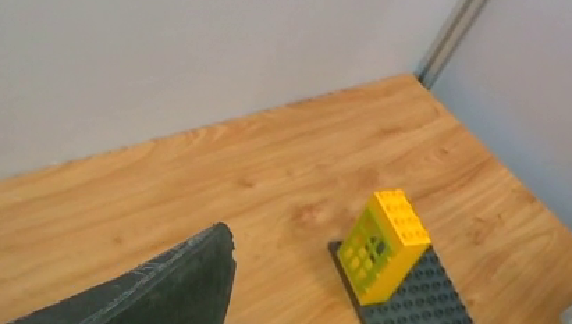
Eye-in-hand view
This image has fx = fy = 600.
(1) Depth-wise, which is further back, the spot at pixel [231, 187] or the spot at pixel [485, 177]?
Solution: The spot at pixel [485, 177].
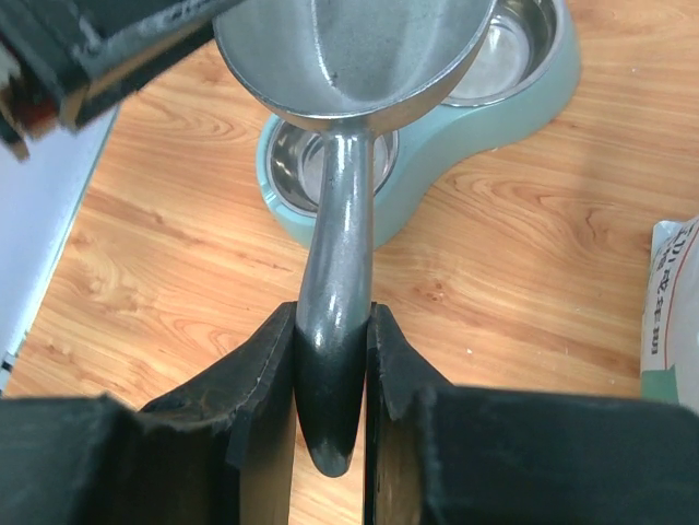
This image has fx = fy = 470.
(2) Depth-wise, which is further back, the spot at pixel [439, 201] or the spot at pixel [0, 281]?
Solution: The spot at pixel [0, 281].
